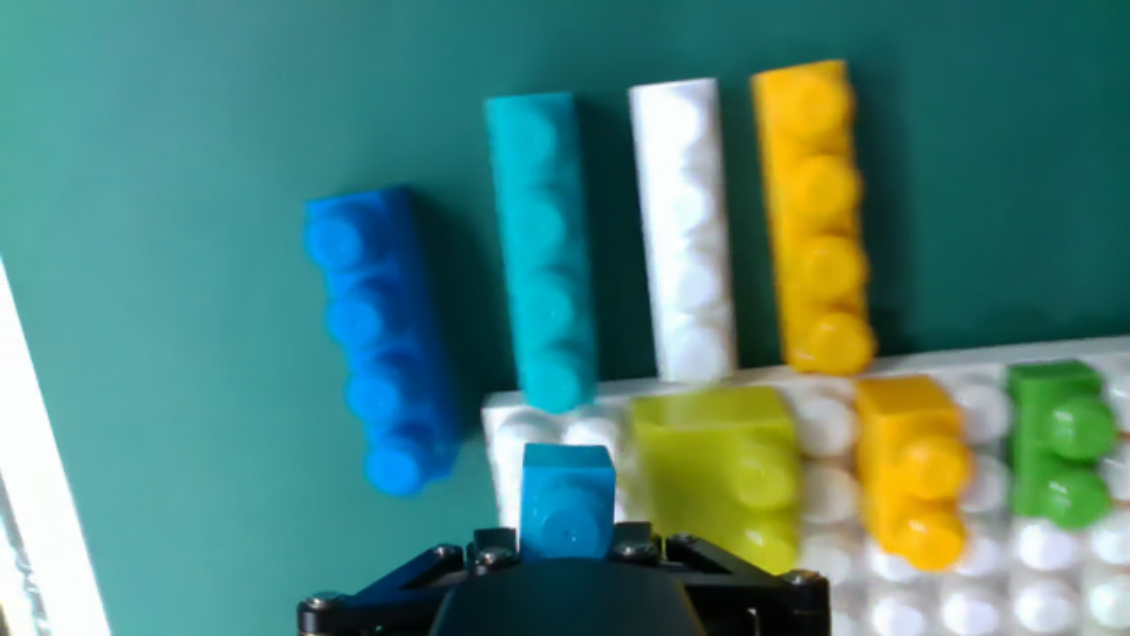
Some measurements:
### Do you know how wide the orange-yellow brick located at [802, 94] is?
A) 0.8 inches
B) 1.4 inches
B

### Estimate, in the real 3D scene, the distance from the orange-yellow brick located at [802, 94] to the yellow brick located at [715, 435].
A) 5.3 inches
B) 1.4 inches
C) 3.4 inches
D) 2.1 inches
A

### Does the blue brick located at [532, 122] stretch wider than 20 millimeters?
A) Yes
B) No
A

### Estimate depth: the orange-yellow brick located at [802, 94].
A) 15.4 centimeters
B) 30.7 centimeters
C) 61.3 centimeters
B

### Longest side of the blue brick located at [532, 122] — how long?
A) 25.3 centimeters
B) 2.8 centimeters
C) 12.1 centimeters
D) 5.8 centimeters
C

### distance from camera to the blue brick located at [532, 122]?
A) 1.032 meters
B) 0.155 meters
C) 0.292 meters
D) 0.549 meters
C

